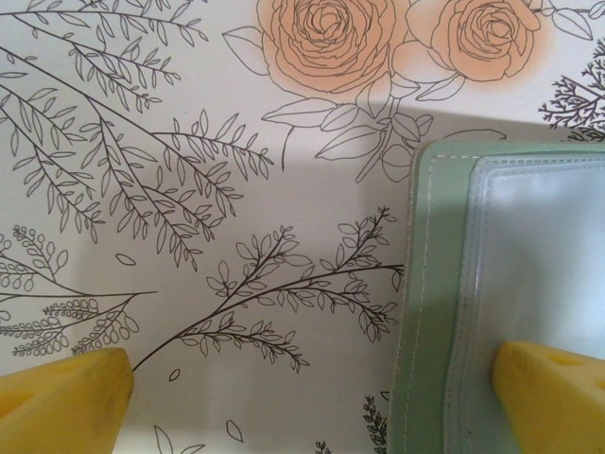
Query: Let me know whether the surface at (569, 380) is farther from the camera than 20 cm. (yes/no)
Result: No.
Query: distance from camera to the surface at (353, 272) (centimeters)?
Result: The surface at (353, 272) sits about 9.8 cm away.
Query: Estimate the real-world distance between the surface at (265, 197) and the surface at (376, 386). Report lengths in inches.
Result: Somewhere around 2.3 in.
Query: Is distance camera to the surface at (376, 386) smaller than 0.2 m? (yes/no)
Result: Yes.
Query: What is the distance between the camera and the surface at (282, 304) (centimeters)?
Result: It's 9.9 cm away.
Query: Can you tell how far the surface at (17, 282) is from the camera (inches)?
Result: About 3.9 in from the camera.
